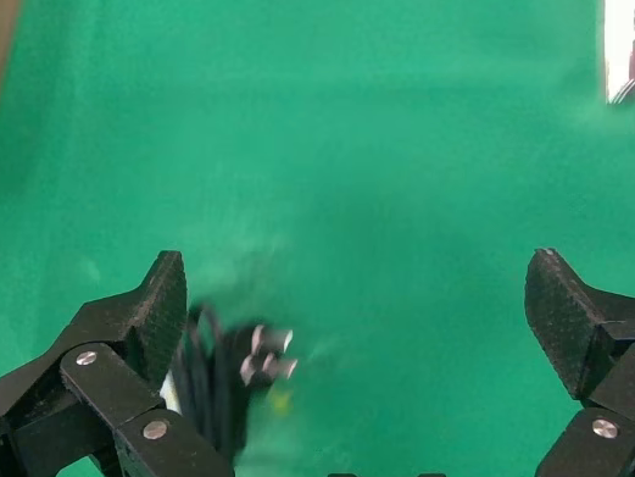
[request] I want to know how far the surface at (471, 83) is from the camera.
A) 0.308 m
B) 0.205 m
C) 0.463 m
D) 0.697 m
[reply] A) 0.308 m
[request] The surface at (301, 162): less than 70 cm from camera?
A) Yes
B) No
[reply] A) Yes
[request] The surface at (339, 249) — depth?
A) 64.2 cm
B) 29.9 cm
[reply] B) 29.9 cm
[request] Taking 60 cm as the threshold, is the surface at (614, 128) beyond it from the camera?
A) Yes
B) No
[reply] B) No
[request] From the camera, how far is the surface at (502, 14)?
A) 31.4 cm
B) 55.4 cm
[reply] A) 31.4 cm
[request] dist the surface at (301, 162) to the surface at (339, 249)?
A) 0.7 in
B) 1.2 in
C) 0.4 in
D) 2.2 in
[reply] D) 2.2 in
